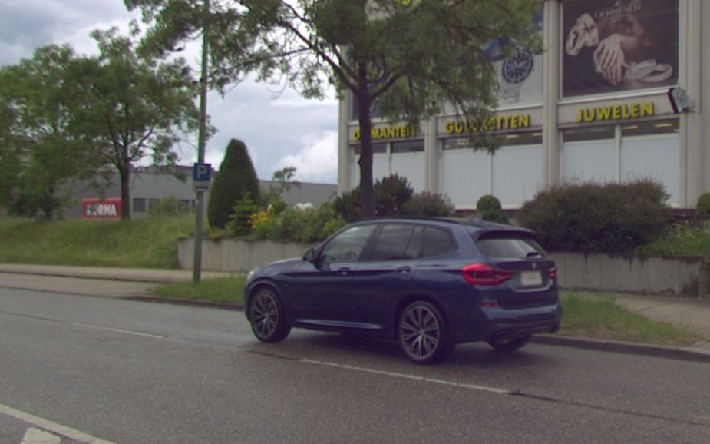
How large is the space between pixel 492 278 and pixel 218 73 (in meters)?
7.21

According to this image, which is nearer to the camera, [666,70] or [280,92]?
[280,92]

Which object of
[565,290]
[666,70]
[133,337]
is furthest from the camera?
[666,70]

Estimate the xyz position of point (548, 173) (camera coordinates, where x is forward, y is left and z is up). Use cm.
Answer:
(2511, -653, 160)

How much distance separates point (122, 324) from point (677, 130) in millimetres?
20225

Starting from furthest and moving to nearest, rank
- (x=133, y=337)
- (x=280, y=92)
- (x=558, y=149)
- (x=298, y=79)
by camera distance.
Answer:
(x=558, y=149), (x=298, y=79), (x=280, y=92), (x=133, y=337)

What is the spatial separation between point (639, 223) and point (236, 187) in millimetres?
18483

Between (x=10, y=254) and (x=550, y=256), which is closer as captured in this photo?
(x=550, y=256)

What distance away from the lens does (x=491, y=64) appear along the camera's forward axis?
15146 mm

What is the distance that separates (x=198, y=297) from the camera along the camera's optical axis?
17.1m

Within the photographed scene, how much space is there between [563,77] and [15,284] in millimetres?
18694

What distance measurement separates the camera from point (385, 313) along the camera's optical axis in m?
9.04

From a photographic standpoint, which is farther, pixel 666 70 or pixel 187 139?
pixel 187 139

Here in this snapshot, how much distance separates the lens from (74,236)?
136 feet

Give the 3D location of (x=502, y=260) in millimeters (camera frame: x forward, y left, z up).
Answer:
(7949, -1562, -402)

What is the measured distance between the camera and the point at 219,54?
1357 centimetres

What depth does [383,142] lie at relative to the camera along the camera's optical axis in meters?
31.0

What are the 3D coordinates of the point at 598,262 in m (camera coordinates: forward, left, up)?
(7.35, -2.41, -0.39)

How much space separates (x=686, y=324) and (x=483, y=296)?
435 centimetres

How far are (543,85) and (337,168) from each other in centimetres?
1036

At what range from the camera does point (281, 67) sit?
16.7 metres

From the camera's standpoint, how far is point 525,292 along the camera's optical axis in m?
7.60

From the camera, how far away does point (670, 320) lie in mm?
10432
